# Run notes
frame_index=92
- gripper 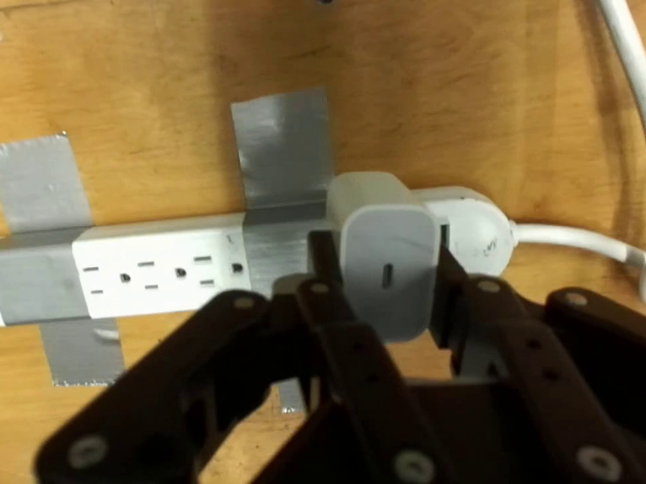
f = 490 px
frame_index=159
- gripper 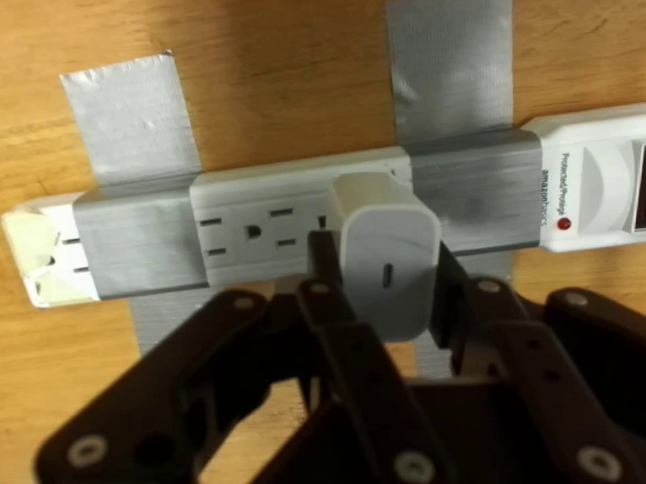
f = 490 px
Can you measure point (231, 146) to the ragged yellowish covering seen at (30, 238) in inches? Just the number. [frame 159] 3.5
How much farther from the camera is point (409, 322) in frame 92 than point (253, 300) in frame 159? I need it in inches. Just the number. 1.2
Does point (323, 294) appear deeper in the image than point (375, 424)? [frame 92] Yes
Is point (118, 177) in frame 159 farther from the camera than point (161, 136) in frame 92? No
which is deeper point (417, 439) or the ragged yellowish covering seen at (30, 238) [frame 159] ragged yellowish covering seen at (30, 238)
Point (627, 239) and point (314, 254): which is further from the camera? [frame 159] point (627, 239)
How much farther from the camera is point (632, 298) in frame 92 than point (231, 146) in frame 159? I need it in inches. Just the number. 2.5
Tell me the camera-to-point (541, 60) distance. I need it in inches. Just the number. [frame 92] 9.1
